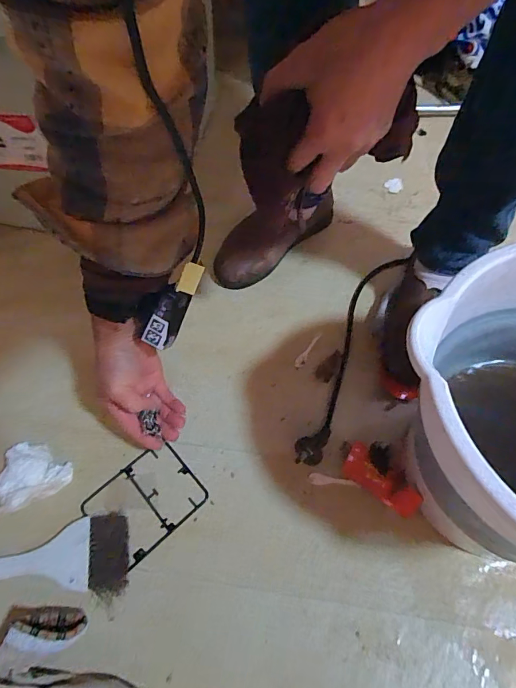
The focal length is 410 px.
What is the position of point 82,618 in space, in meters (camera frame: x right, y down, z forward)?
(-0.176, 0.274, 0.408)

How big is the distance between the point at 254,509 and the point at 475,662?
0.845 ft

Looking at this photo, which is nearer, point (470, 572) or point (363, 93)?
point (363, 93)

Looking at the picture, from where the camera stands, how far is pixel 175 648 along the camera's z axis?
1.345ft

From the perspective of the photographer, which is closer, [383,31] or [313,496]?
[383,31]

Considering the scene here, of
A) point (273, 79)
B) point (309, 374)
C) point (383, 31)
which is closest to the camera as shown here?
point (383, 31)

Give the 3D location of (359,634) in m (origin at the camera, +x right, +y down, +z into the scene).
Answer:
(0.102, 0.292, 0.411)

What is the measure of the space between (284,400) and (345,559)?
0.20 meters

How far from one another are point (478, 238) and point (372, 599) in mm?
420

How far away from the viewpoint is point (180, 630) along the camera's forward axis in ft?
1.38

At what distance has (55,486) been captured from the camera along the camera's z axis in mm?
480

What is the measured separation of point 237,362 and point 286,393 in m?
0.08

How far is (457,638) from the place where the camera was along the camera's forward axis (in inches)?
16.03

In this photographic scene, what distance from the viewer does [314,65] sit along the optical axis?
0.28 meters

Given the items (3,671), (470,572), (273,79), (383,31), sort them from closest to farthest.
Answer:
(383,31)
(273,79)
(3,671)
(470,572)

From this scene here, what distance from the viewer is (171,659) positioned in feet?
1.32

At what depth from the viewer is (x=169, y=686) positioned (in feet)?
1.28

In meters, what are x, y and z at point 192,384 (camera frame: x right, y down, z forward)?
(-0.087, 0.055, 0.549)

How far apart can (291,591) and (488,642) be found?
197 millimetres

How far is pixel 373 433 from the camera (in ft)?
1.68

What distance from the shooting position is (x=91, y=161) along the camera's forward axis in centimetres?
26.6

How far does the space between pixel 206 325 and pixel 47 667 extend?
0.42 meters

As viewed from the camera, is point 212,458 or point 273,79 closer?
point 273,79
